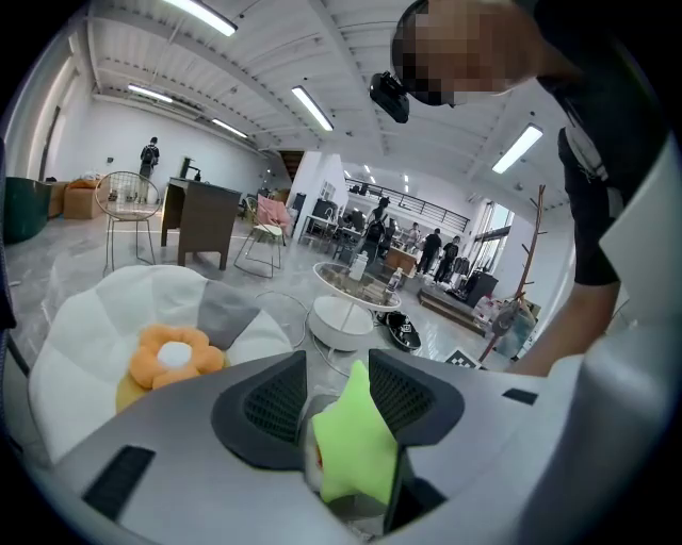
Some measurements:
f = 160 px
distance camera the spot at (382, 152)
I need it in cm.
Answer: 306 cm.
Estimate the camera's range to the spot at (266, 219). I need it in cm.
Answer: 278 cm.
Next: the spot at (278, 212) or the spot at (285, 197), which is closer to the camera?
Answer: The spot at (278, 212).
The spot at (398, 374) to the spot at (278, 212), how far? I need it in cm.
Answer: 363 cm.
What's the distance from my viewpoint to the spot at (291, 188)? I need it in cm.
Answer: 446 cm.
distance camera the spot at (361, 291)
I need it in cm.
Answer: 89 cm.
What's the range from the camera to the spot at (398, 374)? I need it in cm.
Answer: 7 cm.
